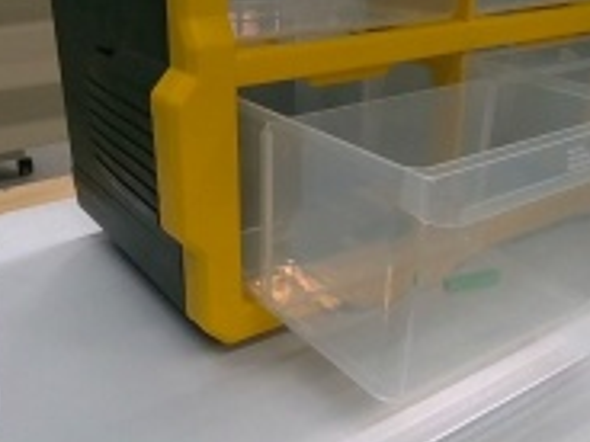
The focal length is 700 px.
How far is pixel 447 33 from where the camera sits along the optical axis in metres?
0.293

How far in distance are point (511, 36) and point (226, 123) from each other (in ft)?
0.496

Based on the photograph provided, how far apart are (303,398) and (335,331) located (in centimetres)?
4.1

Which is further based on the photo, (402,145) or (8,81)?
(8,81)

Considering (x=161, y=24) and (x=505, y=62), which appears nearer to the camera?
(x=161, y=24)

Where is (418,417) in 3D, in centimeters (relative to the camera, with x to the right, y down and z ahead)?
(4.4, 7.1, 25.2)

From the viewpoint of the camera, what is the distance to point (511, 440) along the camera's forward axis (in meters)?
0.242

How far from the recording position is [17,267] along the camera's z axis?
13.73 inches

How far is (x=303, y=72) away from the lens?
25.5cm

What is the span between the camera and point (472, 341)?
0.234m

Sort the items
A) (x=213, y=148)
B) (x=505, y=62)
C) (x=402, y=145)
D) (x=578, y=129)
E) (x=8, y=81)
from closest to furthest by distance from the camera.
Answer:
(x=578, y=129) < (x=213, y=148) < (x=402, y=145) < (x=505, y=62) < (x=8, y=81)

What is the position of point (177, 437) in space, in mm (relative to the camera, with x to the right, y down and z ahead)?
(-41, 76, 240)

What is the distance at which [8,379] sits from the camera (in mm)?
265

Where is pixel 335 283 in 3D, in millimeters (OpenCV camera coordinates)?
(12, 20, 226)

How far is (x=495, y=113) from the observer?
0.985ft

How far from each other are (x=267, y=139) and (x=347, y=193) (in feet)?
0.130

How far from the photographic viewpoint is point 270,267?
252 millimetres

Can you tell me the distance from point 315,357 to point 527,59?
16.7cm

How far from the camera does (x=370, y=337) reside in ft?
0.722

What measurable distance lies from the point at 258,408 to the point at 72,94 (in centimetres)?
17.6

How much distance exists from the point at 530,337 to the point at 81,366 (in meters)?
0.174

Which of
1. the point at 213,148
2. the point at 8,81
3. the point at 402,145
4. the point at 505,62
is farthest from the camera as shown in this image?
the point at 8,81

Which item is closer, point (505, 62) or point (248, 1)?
point (248, 1)
